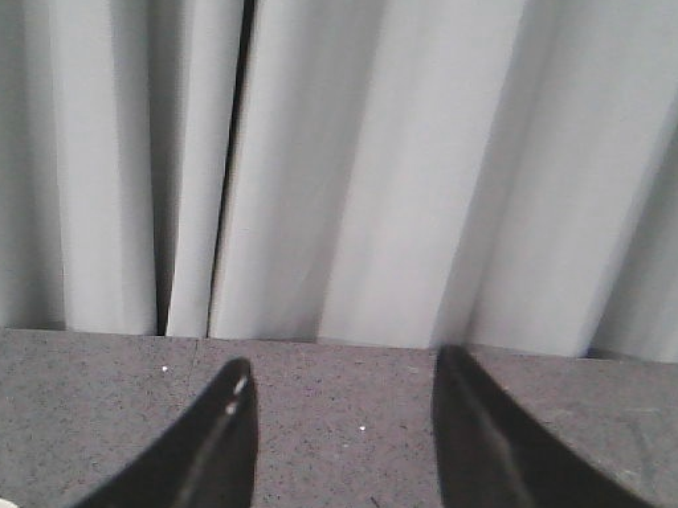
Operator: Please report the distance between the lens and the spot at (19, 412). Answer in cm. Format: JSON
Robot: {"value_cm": 57.0}
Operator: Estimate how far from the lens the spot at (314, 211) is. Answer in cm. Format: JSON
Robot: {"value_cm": 64.7}
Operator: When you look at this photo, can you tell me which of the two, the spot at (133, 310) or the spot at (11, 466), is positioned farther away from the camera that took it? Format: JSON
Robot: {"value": "spot at (133, 310)"}
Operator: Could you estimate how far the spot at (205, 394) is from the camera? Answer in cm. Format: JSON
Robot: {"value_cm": 9.7}
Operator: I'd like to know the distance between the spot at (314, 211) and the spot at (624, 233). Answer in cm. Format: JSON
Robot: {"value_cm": 31.0}
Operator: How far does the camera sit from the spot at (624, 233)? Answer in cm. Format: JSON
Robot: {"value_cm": 65.3}
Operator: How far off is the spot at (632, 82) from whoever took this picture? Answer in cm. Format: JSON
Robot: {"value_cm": 58.2}
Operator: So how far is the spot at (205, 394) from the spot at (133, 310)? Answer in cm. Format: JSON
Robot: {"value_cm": 59.1}
